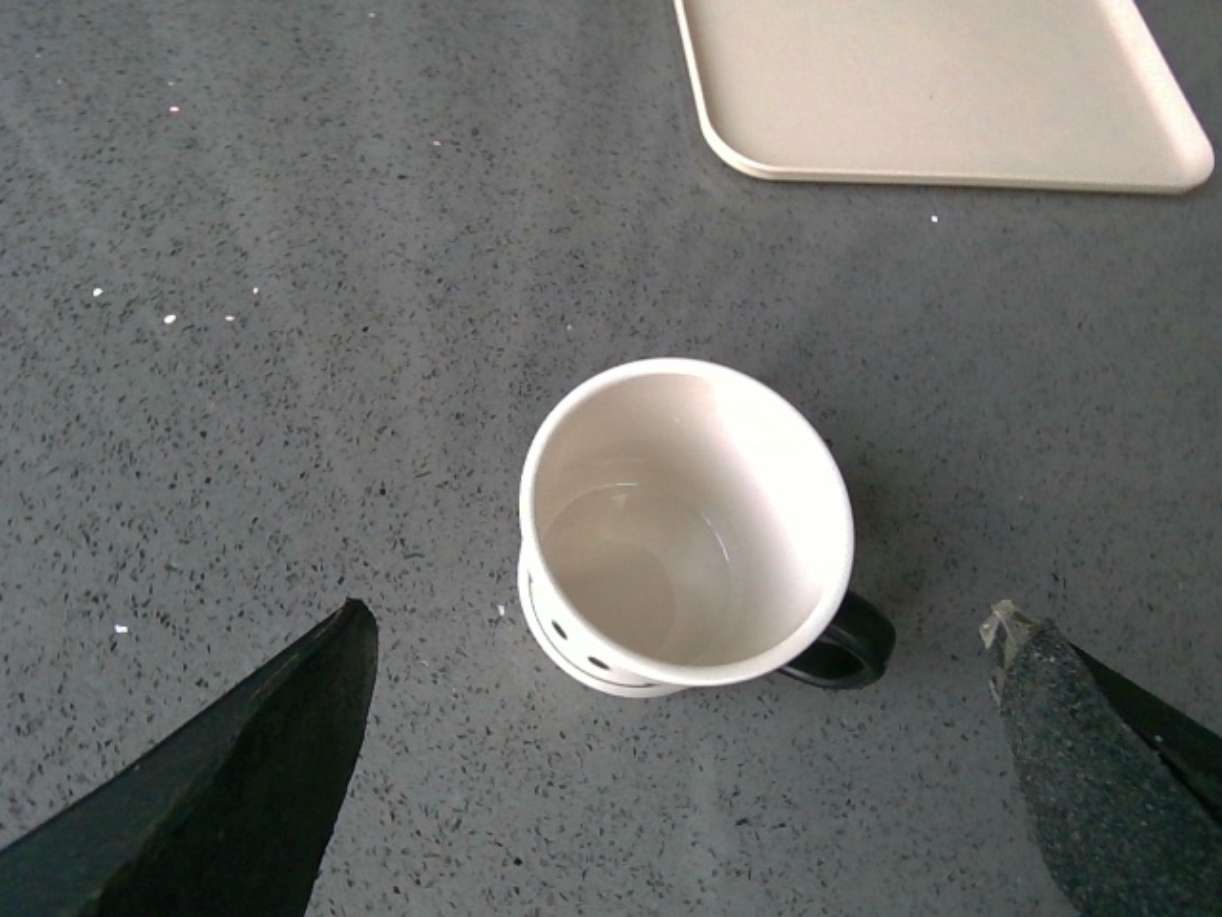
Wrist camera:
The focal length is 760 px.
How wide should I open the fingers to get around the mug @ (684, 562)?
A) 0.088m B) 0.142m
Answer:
A)
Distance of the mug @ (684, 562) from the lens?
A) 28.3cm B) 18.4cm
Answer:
A)
